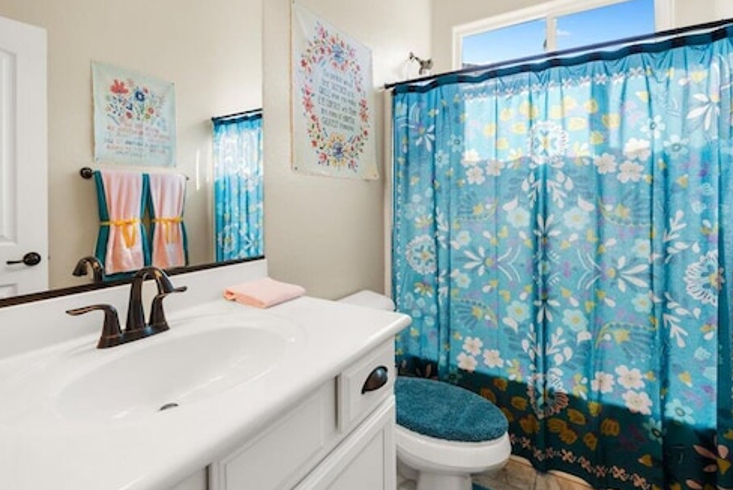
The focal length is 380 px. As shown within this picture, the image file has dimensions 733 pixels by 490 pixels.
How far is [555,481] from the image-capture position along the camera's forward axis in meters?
1.72

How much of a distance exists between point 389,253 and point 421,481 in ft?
3.37

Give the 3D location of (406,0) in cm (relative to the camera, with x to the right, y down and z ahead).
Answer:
(22, -140, 212)

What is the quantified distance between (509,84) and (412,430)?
1.44 m

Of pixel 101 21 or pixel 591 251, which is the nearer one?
pixel 101 21

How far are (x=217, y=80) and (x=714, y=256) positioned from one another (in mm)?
1762

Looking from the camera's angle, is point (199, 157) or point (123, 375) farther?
point (199, 157)

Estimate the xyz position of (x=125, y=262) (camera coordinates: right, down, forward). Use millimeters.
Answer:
(-606, 41, 948)

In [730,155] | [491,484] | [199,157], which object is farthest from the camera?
[491,484]

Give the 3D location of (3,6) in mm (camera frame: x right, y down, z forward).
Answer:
(-723, -474, 712)

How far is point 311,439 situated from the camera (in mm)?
741

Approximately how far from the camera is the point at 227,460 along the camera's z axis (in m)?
0.57

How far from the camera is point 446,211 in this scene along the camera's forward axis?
6.02ft

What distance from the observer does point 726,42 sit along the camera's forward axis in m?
1.32

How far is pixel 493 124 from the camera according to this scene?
5.61 ft

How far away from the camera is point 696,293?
4.64 feet

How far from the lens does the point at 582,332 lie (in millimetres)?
1616

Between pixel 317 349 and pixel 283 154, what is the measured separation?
818 millimetres

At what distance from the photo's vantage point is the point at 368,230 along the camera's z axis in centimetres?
194

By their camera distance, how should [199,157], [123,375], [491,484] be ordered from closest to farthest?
[123,375], [199,157], [491,484]

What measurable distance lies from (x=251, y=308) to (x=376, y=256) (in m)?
1.01

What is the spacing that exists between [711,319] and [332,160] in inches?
59.0

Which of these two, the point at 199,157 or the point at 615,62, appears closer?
the point at 199,157
